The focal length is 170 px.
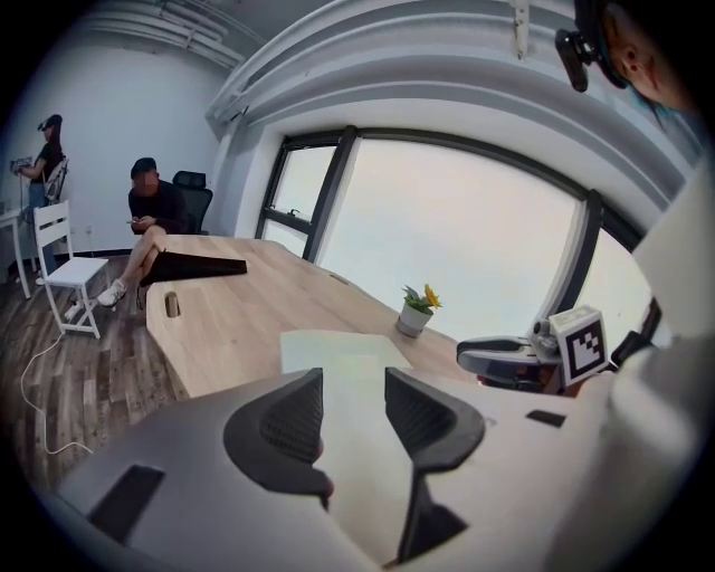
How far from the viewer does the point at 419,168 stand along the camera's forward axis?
94.0cm

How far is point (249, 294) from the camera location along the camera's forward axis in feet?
1.474

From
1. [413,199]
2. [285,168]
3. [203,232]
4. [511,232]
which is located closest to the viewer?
[511,232]

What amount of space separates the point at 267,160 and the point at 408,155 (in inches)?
58.36

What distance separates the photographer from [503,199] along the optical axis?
71.4 centimetres

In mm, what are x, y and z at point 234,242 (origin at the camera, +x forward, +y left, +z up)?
(838, 705, 236)

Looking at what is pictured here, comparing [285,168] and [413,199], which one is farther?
[285,168]

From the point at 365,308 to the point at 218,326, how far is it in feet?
1.569

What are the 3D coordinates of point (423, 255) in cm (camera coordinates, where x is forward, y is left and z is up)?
(99.6, -42.0, 17.7)

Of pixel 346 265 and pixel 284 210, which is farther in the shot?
pixel 284 210

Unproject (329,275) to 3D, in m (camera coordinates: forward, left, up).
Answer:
(0.868, 0.141, 0.044)

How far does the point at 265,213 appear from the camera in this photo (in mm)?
1746

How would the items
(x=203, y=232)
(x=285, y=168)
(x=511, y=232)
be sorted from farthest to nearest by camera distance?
(x=285, y=168), (x=203, y=232), (x=511, y=232)

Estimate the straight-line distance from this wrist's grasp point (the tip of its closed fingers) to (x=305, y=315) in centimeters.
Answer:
38.3

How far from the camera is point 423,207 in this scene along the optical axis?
962 mm

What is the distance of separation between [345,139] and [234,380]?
5.087 feet

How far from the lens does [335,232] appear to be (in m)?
1.331

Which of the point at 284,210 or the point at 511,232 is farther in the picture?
the point at 284,210

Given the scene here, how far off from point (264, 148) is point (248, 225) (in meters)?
0.866

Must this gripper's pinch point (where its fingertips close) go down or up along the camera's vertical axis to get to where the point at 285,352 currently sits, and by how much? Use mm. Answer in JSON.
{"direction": "down", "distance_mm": 54}

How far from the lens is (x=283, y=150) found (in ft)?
4.902

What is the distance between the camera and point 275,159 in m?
1.520

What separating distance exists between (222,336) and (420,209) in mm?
1125

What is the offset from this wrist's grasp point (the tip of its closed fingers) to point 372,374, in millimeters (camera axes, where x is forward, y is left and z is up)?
(149, -19, -98)

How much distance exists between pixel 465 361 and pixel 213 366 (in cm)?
37.5

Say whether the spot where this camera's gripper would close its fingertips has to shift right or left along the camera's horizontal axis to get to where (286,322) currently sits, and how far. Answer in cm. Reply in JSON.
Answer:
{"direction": "left", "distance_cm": 18.3}

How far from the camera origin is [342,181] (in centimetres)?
121.9
